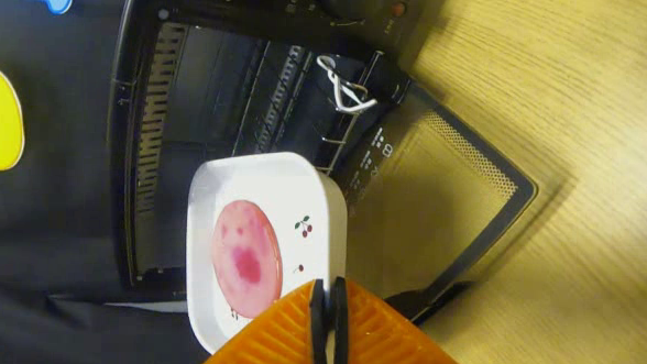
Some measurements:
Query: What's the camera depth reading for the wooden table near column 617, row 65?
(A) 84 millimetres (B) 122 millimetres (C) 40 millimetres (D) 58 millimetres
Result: B
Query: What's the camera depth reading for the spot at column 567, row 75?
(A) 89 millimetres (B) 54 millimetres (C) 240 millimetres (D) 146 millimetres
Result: D
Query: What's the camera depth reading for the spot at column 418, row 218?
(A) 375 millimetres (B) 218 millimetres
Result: B
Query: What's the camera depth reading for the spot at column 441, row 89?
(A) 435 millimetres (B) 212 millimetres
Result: B
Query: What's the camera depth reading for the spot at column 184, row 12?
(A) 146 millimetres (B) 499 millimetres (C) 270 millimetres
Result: A
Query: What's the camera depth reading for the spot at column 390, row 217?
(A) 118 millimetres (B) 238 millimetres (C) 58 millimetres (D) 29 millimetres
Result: B
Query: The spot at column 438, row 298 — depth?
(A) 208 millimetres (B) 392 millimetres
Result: A
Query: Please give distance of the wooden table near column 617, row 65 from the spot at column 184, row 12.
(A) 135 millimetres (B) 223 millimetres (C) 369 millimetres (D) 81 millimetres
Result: B
